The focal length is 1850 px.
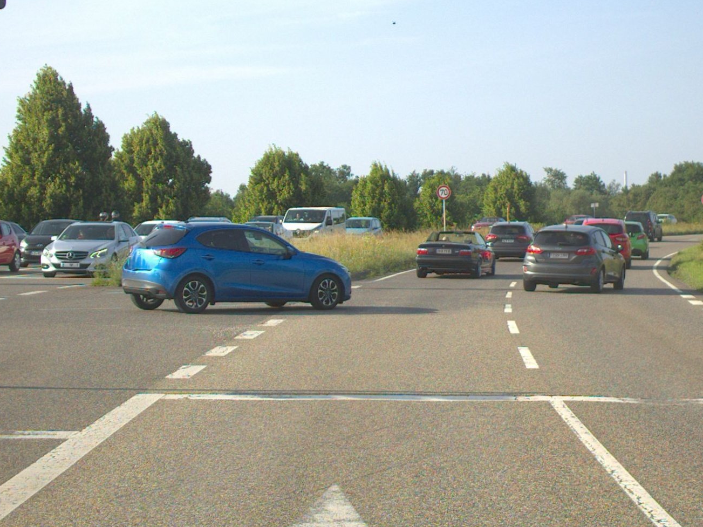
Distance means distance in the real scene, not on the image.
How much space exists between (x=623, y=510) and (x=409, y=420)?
4781 millimetres

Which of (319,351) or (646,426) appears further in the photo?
(319,351)

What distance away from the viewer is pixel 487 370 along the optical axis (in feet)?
61.7

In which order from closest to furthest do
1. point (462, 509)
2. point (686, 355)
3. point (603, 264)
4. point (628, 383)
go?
1. point (462, 509)
2. point (628, 383)
3. point (686, 355)
4. point (603, 264)

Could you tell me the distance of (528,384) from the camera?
57.3 ft

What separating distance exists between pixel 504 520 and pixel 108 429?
4.91 meters

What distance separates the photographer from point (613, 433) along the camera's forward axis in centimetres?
1346

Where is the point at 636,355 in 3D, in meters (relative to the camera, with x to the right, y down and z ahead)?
(3.32, 1.06, 21.50)

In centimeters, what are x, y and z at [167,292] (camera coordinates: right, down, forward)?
(-293, 45, 2944)

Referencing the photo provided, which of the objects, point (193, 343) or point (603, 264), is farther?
point (603, 264)

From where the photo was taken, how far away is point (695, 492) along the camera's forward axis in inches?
409

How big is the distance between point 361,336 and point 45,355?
4955mm

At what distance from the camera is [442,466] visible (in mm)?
11658

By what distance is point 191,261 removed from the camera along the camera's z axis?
29.7m

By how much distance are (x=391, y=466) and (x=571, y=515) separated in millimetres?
2160

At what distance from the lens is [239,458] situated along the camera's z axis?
12.0 metres

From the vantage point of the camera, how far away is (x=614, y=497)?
10326mm

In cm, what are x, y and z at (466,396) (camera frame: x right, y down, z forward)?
(102, 117, 1632)

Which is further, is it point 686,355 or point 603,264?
point 603,264

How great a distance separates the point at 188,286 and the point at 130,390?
13.2 metres

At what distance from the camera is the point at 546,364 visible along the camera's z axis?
19.7m

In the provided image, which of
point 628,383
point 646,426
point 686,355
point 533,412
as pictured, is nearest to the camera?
point 646,426

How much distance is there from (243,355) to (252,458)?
346 inches
